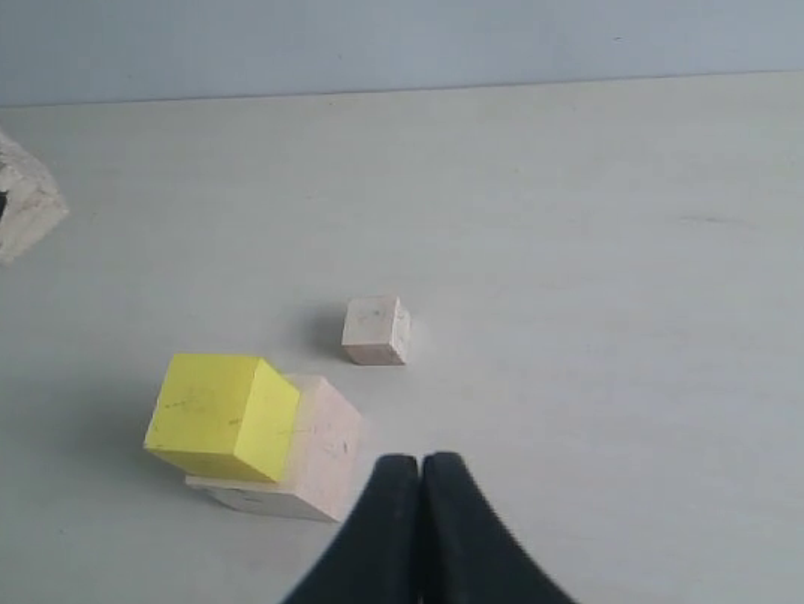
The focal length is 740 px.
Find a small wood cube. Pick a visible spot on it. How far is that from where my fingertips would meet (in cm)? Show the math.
Where the fingertips would meet: at (420, 511), depth: about 12.0 cm
Small wood cube: at (378, 321), depth: about 54.1 cm
Ahead = object depth - fingertip depth = 54.1 - 12.0 = 42.1 cm
Right of the fingertips: about -2.6 cm
Down from the fingertips: about -2.1 cm
Total distance = sqrt(ahead^2 + right^2 + down^2) = sqrt(42.1^2 + (-2.6)^2 + (-2.1)^2) = 42.2 cm
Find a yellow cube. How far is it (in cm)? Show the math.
Location: (225, 414)
Opposite edges: (157, 400), (293, 431)
Apparent size = sqrt((293 - 157)^2 + (431 - 400)^2) = 139 px
Actual size: about 8.3 cm
Depth = focal length * actual size / apparent size = 740 * 8.3 / 139 = 44.2 cm
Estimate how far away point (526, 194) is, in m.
0.61
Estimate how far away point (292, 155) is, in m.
0.71
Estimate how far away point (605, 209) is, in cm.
57.6
